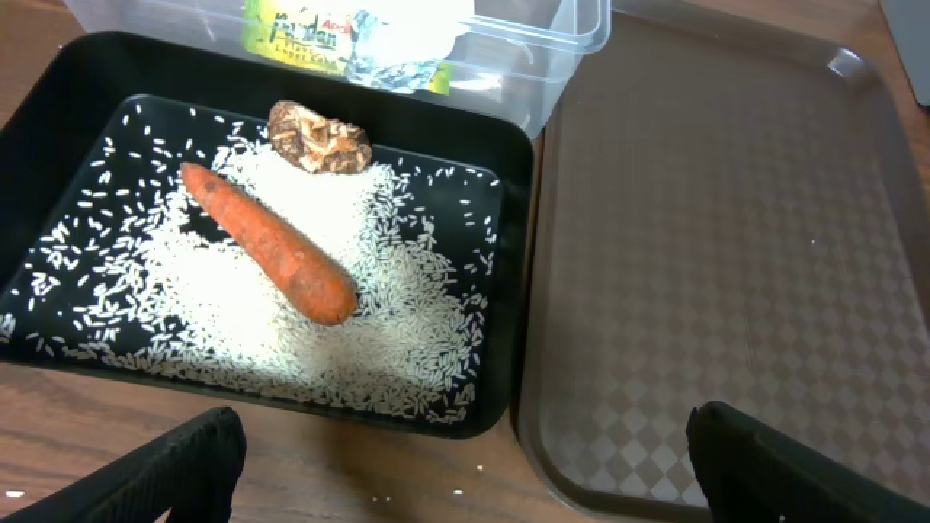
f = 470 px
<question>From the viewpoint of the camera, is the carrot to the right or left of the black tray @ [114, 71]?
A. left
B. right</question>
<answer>B</answer>
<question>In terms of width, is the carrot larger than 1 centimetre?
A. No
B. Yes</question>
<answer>B</answer>
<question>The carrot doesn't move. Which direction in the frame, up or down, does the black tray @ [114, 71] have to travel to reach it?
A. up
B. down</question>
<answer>B</answer>
